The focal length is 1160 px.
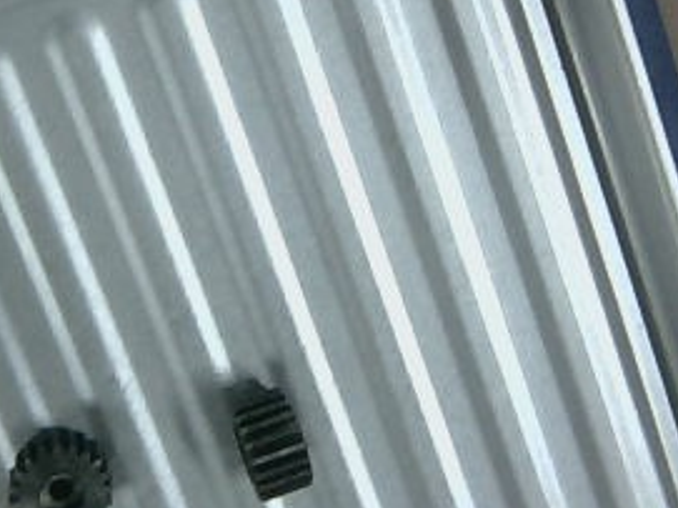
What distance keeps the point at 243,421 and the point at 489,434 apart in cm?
6.1

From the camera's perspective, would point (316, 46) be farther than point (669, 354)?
No

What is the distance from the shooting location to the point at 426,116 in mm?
254

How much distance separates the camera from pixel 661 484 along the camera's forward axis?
0.928ft

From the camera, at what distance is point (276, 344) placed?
0.259m

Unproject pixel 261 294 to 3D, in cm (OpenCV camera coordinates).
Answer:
(-1.7, 0.9, 25.6)

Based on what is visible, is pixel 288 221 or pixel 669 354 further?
pixel 669 354

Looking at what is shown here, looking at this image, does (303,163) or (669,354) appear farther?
(669,354)

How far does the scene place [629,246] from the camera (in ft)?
0.883

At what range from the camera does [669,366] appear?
0.909 ft

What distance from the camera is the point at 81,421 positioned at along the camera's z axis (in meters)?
0.253

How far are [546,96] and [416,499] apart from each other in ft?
0.314

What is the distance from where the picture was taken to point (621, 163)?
0.864 feet

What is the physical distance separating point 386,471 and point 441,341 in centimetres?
3.2

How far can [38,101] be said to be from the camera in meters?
0.238

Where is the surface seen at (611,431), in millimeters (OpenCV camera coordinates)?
(62, 41, 278)

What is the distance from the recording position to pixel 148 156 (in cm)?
24.4

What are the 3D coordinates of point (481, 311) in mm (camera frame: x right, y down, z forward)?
(32, 13, 266)

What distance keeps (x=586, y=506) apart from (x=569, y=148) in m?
0.084

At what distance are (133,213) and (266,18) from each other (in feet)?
0.165
